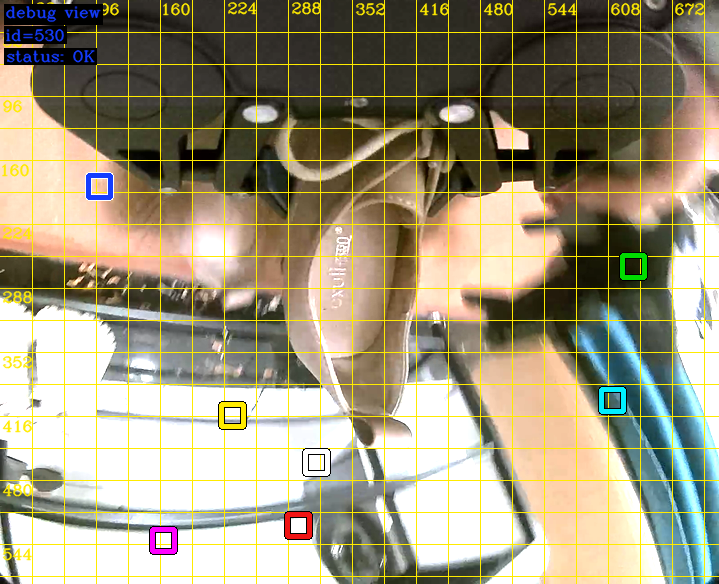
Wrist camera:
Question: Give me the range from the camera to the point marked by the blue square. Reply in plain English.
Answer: It's roughly 22.4 cm from the lens.

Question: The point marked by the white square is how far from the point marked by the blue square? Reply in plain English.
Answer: About 125.8 cm, straight-line.

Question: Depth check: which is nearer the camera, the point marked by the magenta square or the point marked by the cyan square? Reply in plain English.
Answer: Going with the point marked by the cyan square.

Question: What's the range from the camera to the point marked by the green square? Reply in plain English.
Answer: Roughly 13.7 cm from the viewpoint.

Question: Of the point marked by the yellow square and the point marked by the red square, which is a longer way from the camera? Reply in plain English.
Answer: Probably the point marked by the red square.

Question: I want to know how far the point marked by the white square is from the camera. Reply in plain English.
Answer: Estimated at 120.9 cm.

